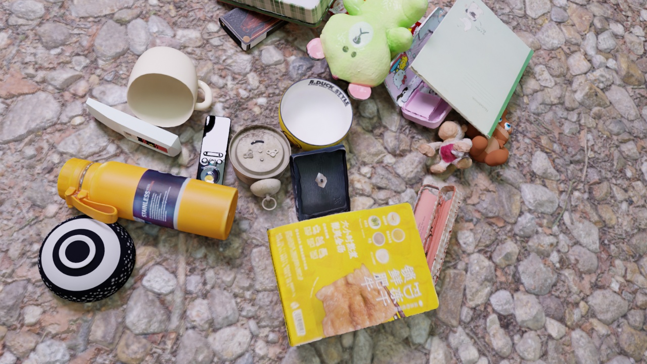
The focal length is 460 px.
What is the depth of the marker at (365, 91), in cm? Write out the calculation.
Edge pixels: (347, 89), (398, 55)
True span across the line of sight ~ 10.6 cm
Apparent span = sqrt((398 - 347)**2 + (89 - 55)**2) = 61 px
Distance = focal length * true span / apparent span = 460 * 10.6 / 61 = 79.9 cm
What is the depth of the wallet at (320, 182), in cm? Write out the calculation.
Edge pixels: (316, 149), (326, 216)
True span across the line of sight ~ 10.3 cm
Apparent span = sqrt((326 - 316)**2 + (216 - 149)**2) = 68 px
Distance = focal length * true span / apparent span = 460 * 10.3 / 68 = 69.7 cm
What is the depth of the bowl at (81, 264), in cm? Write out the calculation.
Edge pixels: (38, 257), (135, 257)
True span across the line of sight ~ 13.0 cm
Apparent span = 135 - 38 = 97 px
Distance = focal length * true span / apparent span = 460 * 13.0 / 97 = 61.6 cm
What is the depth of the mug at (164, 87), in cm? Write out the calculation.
Edge pixels: (126, 92), (212, 92)
True span across the line of sight ~ 12.9 cm
Apparent span = 212 - 126 = 86 px
Distance = focal length * true span / apparent span = 460 * 12.9 / 86 = 69.0 cm
